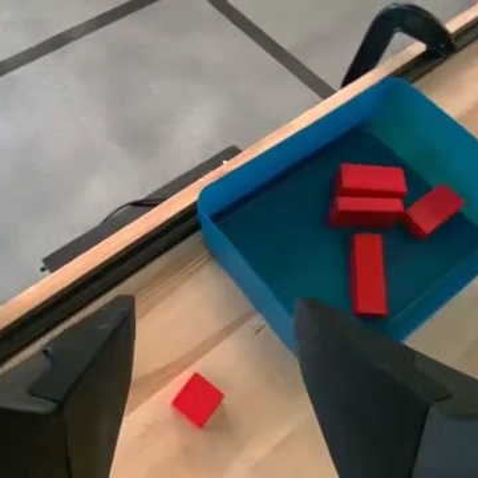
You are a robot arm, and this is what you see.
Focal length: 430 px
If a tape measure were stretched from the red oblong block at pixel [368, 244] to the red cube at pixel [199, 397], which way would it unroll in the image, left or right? Left.
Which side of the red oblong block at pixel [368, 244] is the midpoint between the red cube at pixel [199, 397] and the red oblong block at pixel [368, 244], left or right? Left.
